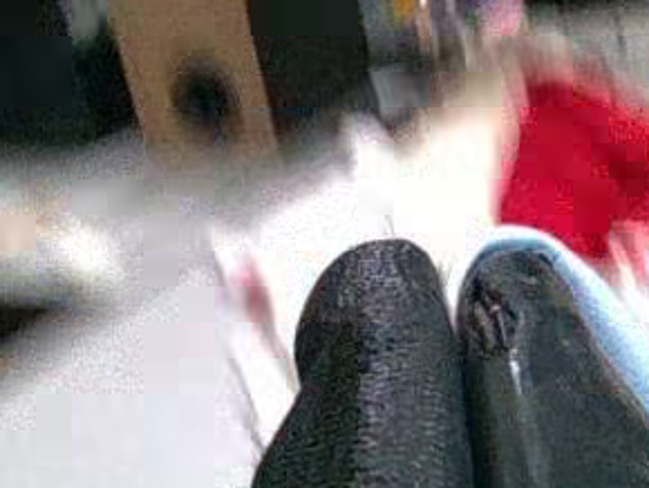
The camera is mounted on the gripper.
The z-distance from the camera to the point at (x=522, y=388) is 2.7 in.
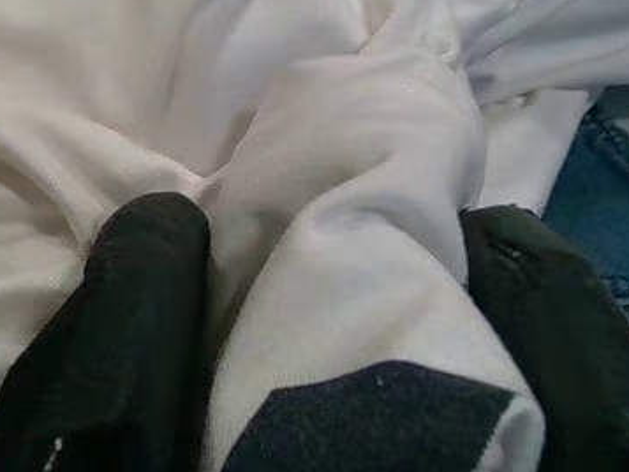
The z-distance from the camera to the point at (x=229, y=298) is 3.3 in.
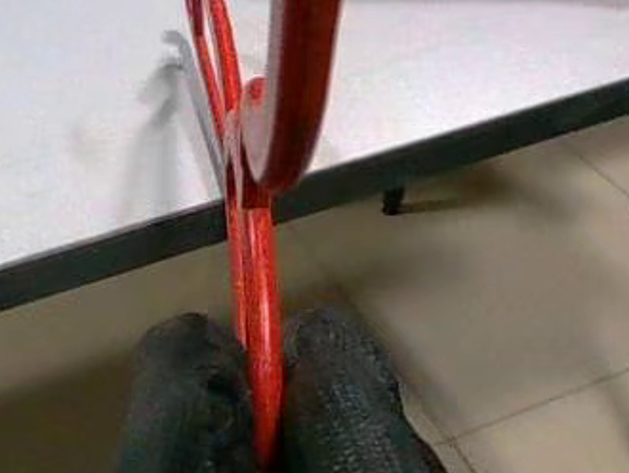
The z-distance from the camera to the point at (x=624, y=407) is 41.4 in.
